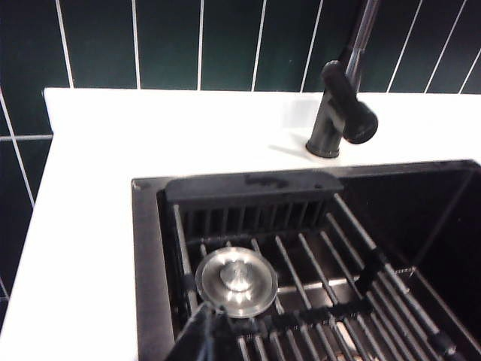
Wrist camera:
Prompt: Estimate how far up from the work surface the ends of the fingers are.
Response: The drop is 145 mm.

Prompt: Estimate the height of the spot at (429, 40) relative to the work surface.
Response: Its height is 144 mm.

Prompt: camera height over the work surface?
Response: It's 232 mm up.

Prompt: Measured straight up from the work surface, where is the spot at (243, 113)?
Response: It's 30 mm up.

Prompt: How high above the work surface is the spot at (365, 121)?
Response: Its height is 84 mm.

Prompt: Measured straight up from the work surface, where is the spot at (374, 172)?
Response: Its height is 0 mm.

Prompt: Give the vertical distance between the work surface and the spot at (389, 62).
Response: Its height is 106 mm.

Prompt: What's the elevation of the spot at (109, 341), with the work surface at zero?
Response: It's 0 mm up.

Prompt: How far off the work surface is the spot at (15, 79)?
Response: It's 65 mm up.

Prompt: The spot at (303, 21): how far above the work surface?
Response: It's 153 mm up.

